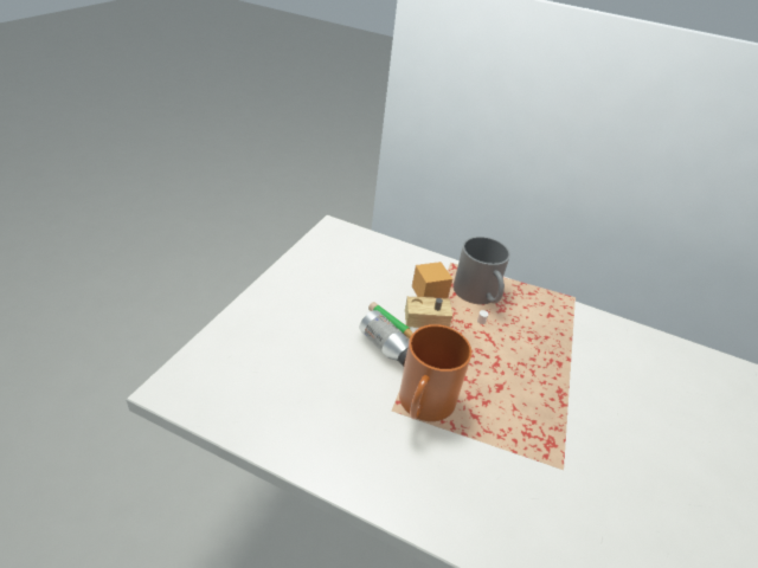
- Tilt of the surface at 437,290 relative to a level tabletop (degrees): 90
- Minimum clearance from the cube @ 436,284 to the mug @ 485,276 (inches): 1
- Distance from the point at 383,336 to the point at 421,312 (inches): 4
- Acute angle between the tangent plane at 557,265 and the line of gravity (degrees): 0
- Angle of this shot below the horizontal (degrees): 39
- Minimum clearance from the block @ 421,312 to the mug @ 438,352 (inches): 4
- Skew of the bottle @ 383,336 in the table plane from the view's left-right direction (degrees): 51
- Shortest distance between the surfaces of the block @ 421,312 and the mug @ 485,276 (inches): 2
